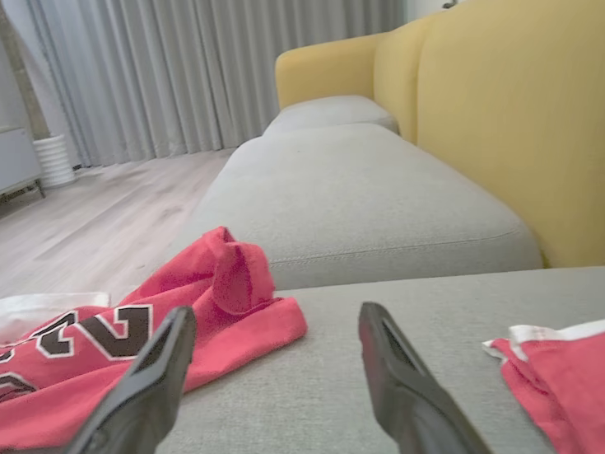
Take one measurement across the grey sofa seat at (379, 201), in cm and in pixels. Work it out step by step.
Physical span ≈ 49.8 cm
Opposite edges: (191, 217), (487, 193)
Span in pixels = √((487 - 191)² + (217 - 193)²) = 297 px
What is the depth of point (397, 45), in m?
1.615
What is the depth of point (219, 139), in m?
3.568
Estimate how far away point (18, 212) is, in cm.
254.5
